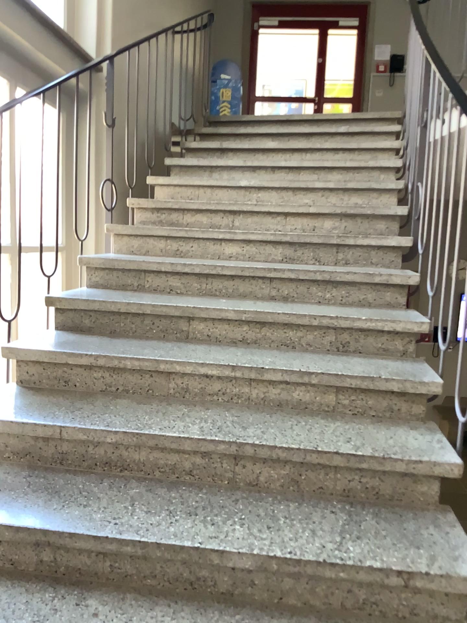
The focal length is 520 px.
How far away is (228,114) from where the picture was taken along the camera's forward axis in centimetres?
468

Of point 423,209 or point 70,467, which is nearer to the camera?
point 70,467

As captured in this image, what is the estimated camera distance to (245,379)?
186 cm

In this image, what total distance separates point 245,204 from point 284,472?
1.89m

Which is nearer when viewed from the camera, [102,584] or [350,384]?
[102,584]

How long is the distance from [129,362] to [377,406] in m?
0.91

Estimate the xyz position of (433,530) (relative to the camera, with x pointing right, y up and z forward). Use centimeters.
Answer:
(55, -61, 140)

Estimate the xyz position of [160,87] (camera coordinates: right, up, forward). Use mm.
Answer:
(-505, 1523, 3617)

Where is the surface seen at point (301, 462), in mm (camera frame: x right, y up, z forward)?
(211, -482, 1577)

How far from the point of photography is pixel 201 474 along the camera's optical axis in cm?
162

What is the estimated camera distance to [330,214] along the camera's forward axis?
9.44 ft

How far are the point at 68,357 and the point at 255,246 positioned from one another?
1.17 metres

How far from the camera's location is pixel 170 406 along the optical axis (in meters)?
1.83

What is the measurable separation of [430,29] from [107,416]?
376cm

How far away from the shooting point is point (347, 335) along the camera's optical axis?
2094 millimetres

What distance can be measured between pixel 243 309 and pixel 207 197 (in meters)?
1.26

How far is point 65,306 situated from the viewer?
7.41ft

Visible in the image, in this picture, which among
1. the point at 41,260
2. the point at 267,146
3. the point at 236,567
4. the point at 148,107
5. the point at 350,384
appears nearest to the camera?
the point at 236,567

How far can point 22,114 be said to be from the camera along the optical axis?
260 cm

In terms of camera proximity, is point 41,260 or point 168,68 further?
point 168,68

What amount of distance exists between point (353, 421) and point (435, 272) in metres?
0.74

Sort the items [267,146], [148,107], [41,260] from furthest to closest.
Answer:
[267,146]
[148,107]
[41,260]

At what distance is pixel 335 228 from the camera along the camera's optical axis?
108 inches
